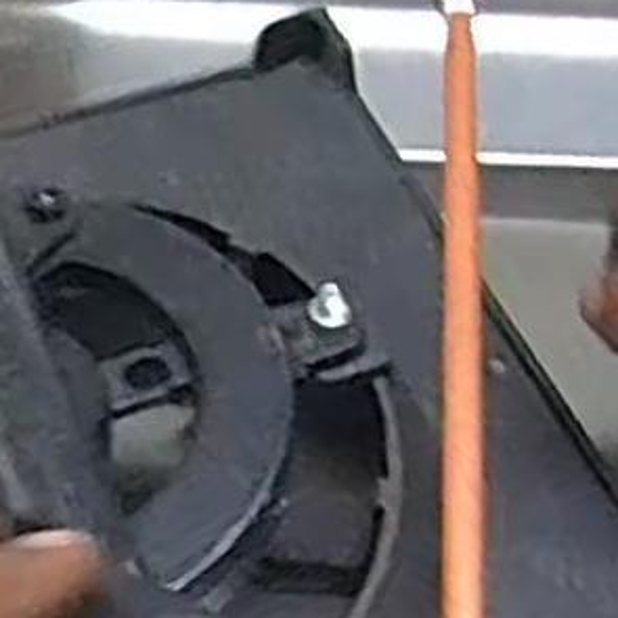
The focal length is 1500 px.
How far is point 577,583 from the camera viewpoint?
38.3 cm

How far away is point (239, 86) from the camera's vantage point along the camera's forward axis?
509 mm

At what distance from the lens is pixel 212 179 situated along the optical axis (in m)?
0.485

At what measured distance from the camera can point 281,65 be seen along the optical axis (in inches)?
20.18

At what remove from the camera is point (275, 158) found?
0.491m

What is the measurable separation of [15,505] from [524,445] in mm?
158

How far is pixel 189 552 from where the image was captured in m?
0.335

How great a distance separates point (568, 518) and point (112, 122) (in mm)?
201

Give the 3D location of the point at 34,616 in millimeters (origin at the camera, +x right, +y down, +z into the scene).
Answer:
(-45, 51, 251)

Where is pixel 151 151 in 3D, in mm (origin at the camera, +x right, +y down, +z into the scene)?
(-50, -50, 488)

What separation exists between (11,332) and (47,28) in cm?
24.3

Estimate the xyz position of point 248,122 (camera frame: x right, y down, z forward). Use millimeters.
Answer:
(-20, -62, 500)

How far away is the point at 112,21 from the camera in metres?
0.551

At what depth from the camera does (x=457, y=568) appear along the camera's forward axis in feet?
0.960

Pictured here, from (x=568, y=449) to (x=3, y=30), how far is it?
266 mm

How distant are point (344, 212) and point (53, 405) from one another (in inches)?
6.81

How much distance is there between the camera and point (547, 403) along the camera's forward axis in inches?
16.59

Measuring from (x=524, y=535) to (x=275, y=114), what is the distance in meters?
0.178
